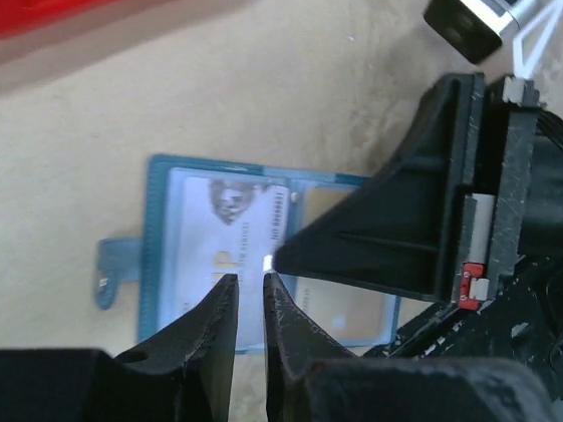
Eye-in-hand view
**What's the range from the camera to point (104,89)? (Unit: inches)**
7.0 in.

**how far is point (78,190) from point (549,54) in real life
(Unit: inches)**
12.4 in.

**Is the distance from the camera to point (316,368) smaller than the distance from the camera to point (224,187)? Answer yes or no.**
Yes.

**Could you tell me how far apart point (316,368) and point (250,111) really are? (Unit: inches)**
7.2 in.

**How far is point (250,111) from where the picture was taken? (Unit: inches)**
8.0 in.

